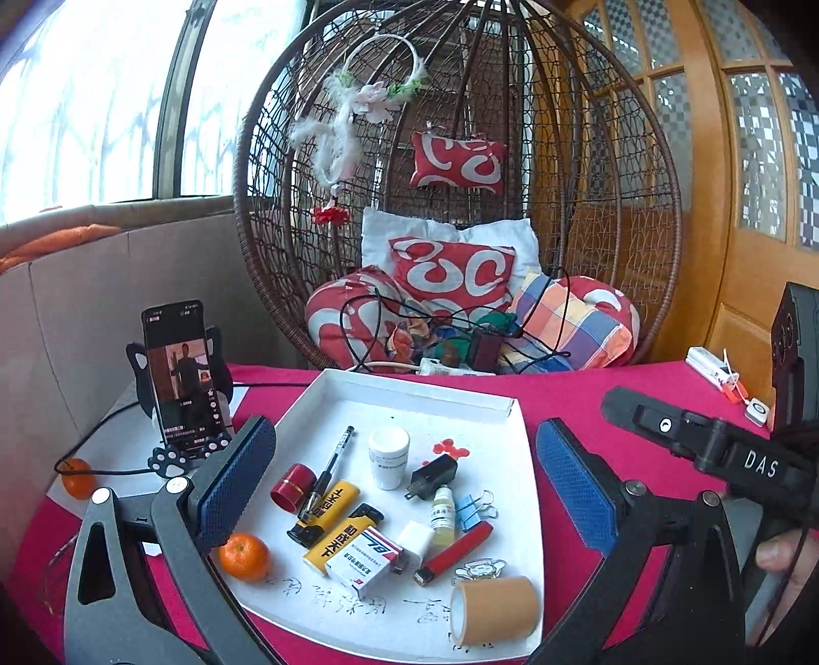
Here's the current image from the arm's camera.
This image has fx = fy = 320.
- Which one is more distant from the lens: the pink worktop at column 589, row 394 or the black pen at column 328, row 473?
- I'd go with the pink worktop.
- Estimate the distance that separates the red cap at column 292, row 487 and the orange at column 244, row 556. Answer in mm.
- Approximately 80 mm.
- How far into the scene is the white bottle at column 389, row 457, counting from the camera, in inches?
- That's 10.0 in.
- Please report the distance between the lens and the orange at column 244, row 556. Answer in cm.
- 16.5 cm from the camera.
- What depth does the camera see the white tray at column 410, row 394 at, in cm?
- The depth is 38.9 cm.
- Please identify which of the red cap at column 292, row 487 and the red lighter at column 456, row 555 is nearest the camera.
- That would be the red lighter.
